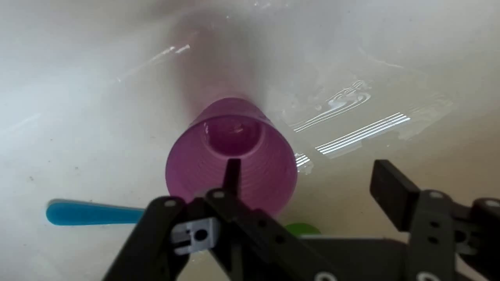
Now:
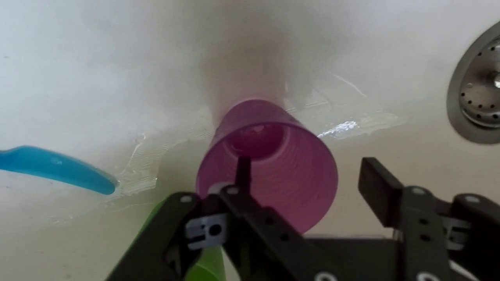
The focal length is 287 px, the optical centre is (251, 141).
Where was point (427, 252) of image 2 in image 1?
on the gripper
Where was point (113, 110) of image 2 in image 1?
hidden
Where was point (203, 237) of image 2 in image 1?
on the gripper
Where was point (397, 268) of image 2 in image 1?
on the gripper
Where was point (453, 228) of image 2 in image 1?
on the gripper
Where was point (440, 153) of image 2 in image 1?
out of view
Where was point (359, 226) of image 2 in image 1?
hidden
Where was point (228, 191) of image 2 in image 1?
on the gripper
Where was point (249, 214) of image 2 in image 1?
on the gripper
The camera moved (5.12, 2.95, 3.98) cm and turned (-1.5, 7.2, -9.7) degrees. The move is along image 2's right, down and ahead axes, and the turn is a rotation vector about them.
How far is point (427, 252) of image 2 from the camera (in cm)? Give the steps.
Match in image 1: it moves with the camera, so can't triangulate
Depth ≈ 7.9 cm
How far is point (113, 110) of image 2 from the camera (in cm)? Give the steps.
Match in image 1: hidden, so can't triangulate
Depth ≈ 21.1 cm
